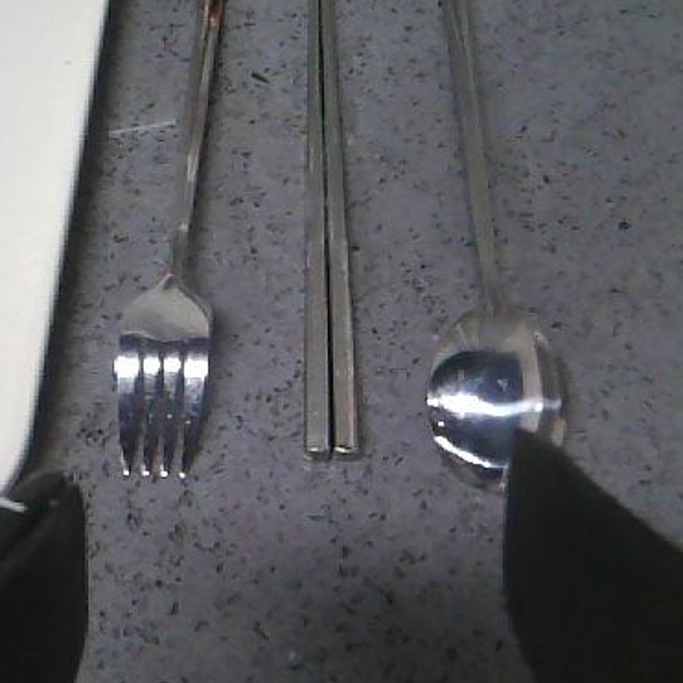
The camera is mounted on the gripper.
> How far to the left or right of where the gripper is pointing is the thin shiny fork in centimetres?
left 3.7
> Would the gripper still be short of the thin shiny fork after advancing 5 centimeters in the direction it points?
Yes.
